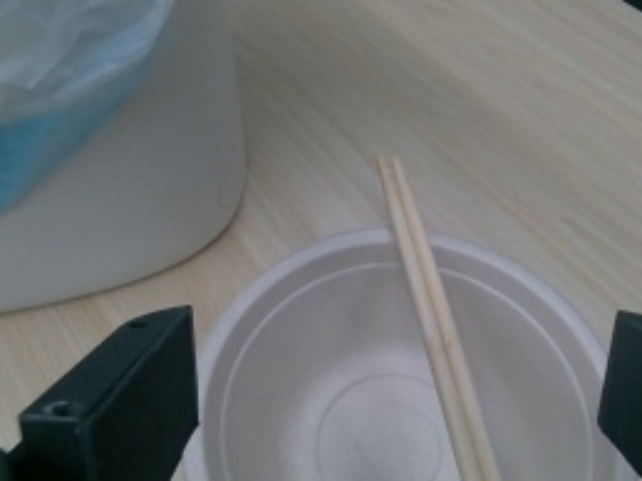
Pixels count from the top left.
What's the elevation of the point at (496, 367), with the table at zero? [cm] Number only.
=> 1.7
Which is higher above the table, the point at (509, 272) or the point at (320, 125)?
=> point at (509, 272)
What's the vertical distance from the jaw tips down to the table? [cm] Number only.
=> 9.9
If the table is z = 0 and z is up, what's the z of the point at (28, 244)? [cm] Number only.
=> 4.4
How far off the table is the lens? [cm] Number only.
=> 19.8
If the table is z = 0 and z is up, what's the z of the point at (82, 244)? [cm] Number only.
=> 3.6
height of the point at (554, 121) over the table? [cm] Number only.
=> 0.0
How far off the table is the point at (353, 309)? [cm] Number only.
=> 2.3
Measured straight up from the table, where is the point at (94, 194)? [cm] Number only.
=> 5.9
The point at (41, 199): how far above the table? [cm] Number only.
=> 6.5
